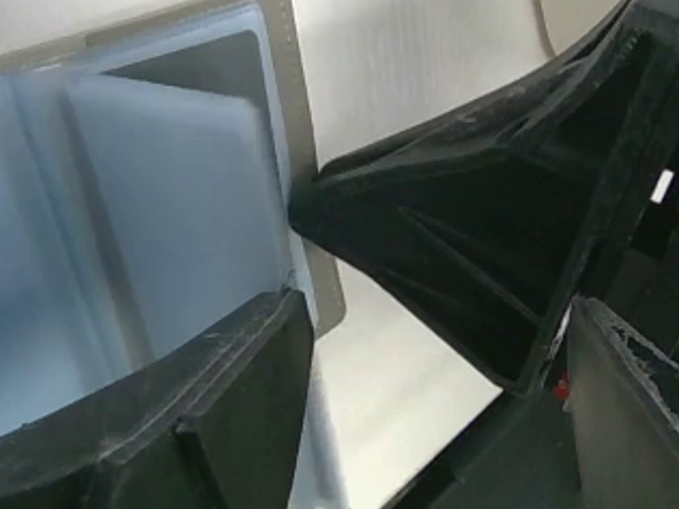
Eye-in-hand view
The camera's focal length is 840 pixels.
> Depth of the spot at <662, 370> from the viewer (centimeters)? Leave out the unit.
10.0
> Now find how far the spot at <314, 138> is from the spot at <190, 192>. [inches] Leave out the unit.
2.1
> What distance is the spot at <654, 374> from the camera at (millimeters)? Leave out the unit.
99
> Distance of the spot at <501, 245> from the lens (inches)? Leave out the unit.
7.5
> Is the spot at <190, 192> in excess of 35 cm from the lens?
no
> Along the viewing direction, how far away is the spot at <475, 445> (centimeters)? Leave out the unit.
34.5
